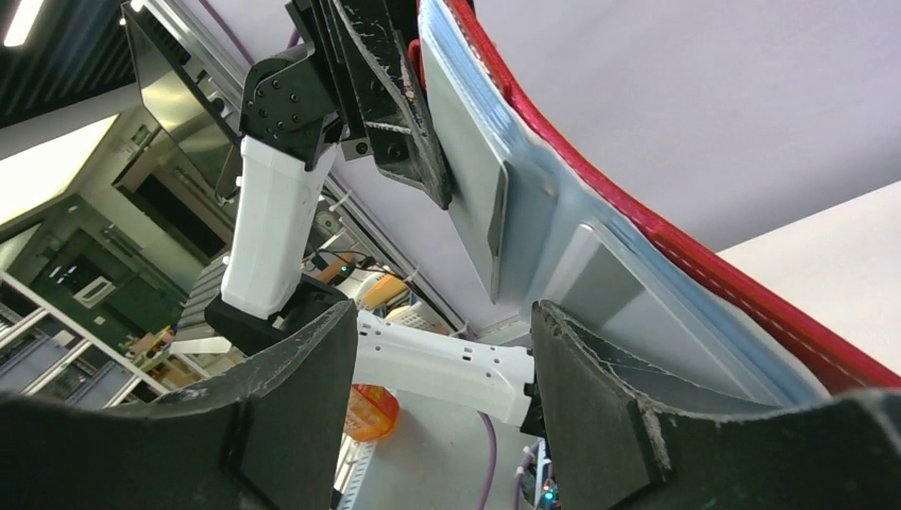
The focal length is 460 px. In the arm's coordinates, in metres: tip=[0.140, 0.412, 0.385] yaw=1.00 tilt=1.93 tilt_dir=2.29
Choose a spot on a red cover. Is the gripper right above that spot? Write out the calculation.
Red cover: at (830, 347)
Going straight down, the gripper lands: below the image
Gap right in the image ≈ 0.071 m
Gap up in the image ≈ -0.068 m, after correcting for the viewing angle (in raw pixels, the point is above the landing spot)
Image right, in the arm's axes = (cos(yaw), sin(yaw)) = (cos(1.00), sin(1.00)) = (0.540, 0.841)
Image up, in the arm's axes = (-sin(yaw), cos(yaw)) = (-0.841, 0.540)
Move = gap right · image right + gap up · image up = 0.071 · (0.540, 0.841) + (-0.068) · (-0.841, 0.540) = (0.096, 0.023) m
Target = tip + move = (0.140, 0.412) + (0.096, 0.023) = (0.236, 0.435) m
Distance to move = √(0.096² + 0.023²) = 0.099 m
Lined up (within 0.02 m)? 0.099 ≥ 0.02, so no
